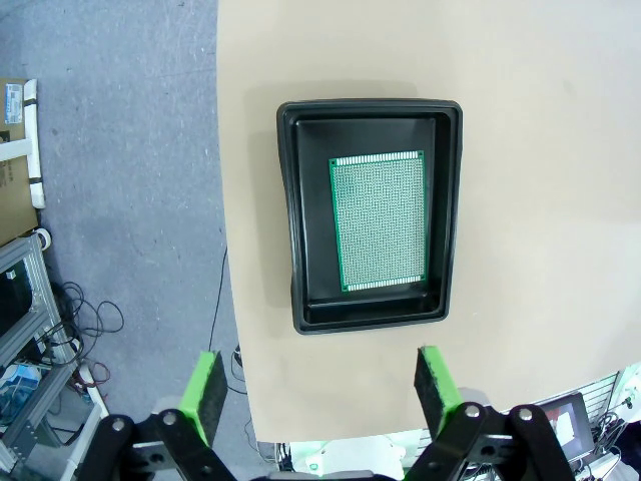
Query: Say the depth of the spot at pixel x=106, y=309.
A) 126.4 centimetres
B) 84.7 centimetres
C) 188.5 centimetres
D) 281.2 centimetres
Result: A
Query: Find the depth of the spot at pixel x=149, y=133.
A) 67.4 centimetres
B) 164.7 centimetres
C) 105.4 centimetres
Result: C
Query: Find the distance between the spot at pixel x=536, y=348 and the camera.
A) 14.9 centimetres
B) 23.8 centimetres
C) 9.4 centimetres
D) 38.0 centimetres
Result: D
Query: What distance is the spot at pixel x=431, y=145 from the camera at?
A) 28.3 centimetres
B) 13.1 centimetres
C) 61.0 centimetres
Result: A
